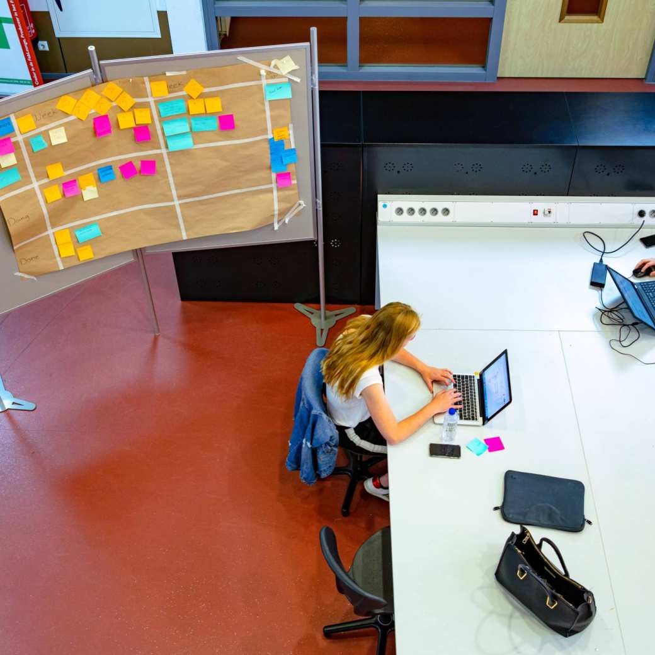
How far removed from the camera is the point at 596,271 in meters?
3.06

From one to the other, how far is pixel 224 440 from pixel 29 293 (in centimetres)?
112

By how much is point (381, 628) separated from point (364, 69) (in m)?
4.11

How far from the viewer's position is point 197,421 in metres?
3.36

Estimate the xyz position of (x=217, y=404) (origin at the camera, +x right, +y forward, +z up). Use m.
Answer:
(-0.55, 3.44, -0.39)

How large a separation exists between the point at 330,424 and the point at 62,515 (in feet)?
4.32

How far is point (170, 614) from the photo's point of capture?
2.61m

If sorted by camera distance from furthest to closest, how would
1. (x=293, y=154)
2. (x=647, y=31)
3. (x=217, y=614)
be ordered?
(x=647, y=31) → (x=293, y=154) → (x=217, y=614)

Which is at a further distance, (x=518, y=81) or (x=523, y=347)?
(x=518, y=81)

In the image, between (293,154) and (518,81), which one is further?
(518,81)

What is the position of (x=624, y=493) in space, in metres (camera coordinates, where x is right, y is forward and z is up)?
(0.97, 2.22, -0.54)

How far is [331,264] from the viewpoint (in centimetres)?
390

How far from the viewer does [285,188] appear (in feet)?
10.7

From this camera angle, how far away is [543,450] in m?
2.35

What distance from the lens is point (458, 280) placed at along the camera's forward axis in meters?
3.08

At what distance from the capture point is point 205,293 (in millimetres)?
4062

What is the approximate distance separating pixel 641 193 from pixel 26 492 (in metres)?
3.26

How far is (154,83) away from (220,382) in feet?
4.89

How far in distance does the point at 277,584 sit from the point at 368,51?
13.6ft

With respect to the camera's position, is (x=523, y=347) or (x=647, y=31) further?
(x=647, y=31)

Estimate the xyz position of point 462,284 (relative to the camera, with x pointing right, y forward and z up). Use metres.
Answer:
(0.61, 3.06, 0.19)

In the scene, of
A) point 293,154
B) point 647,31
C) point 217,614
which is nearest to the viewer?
point 217,614

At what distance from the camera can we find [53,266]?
3.11 m
